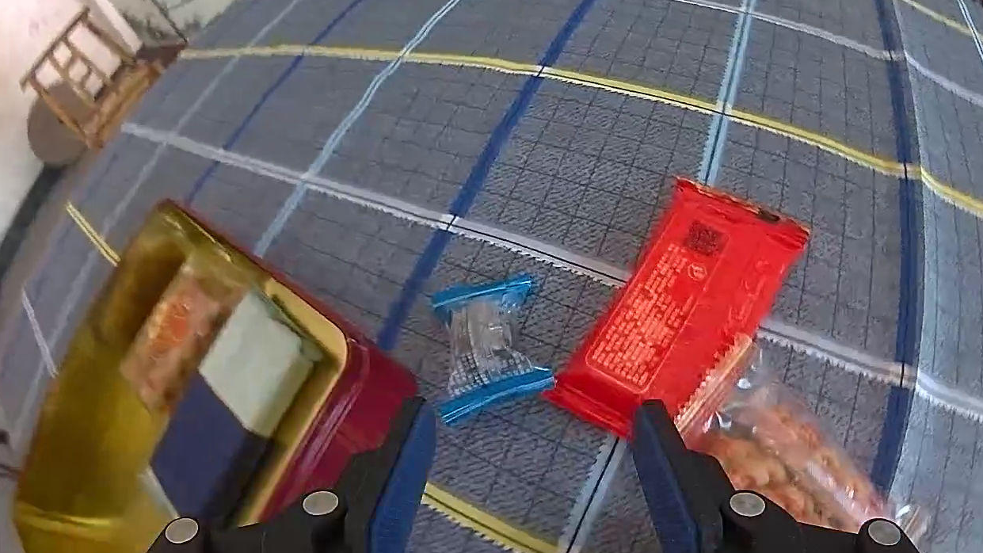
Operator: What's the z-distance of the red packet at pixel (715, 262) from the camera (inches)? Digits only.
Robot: 7.0
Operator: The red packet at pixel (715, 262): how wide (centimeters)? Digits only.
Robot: 4.7
